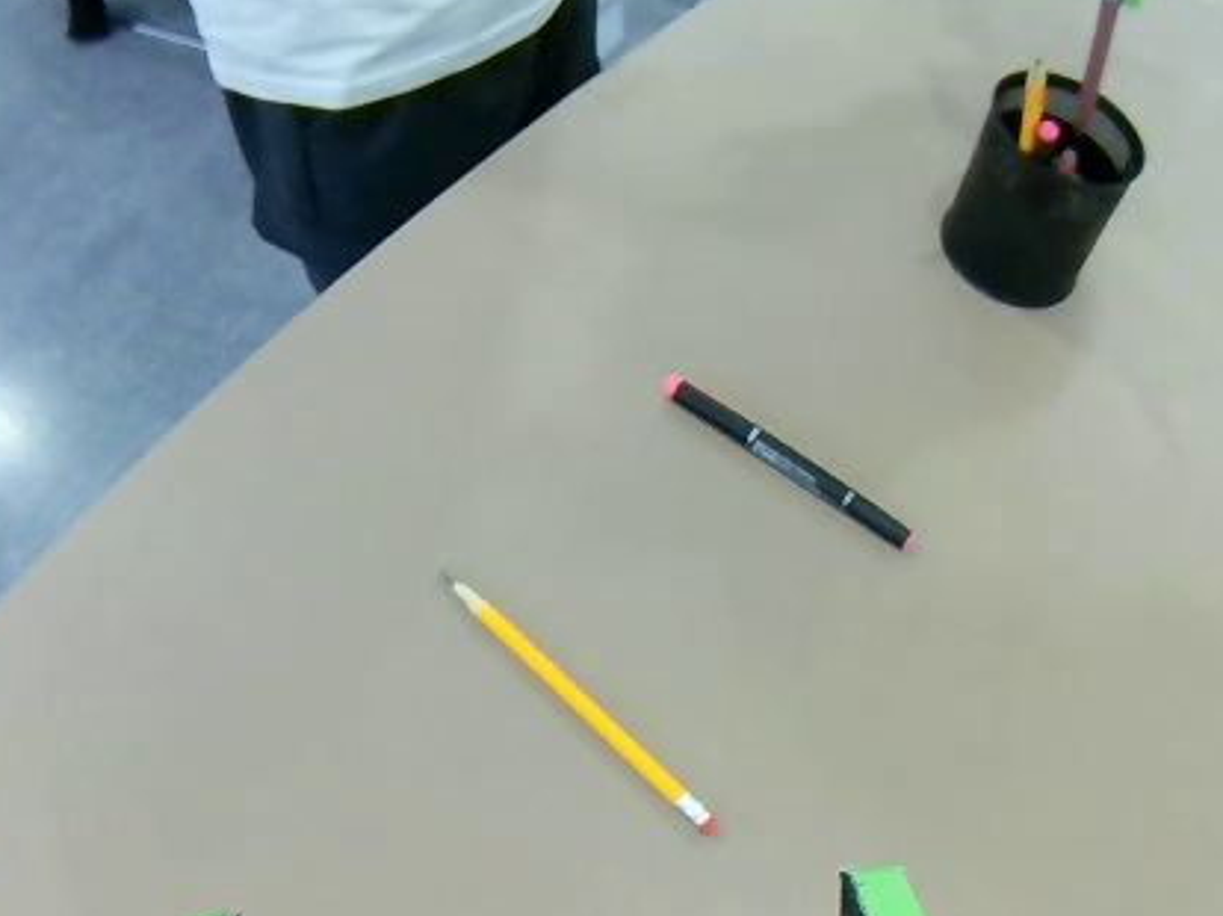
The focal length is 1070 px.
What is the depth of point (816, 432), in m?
0.492
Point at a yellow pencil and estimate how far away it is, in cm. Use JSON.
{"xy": [480, 607], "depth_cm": 46.1}
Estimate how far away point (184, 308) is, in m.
1.681
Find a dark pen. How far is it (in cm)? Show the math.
Pixel: (695, 400)
Edge pixels: (667, 381), (915, 546)
Apparent span = sqrt((915 - 667)**2 + (546 - 381)**2) = 298 px
Real span ~ 13.8 cm
Distance from the camera = focal length * real span / apparent span = 1070 * 13.8 / 298 = 49.6 cm
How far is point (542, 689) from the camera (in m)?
0.452
